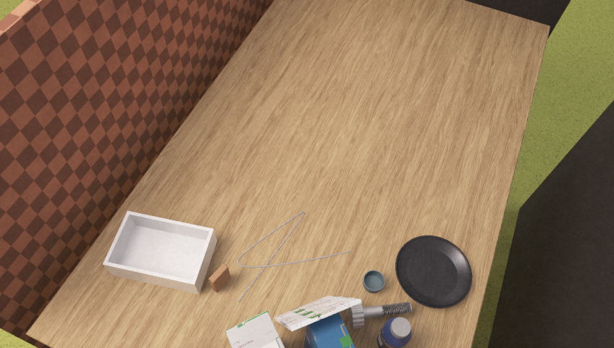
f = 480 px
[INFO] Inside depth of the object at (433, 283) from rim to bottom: 0.011 metres
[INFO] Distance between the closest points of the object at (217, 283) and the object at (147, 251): 0.020 metres
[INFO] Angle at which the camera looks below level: 58°
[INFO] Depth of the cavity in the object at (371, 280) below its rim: 0.018 metres
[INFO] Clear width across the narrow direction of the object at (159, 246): 0.094 metres
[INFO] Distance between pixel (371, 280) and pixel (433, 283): 0.115 metres
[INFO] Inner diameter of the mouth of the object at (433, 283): 0.137 metres
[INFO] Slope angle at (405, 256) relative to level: 25°
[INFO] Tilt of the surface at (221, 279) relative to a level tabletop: 89°
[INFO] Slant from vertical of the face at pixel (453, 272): 89°
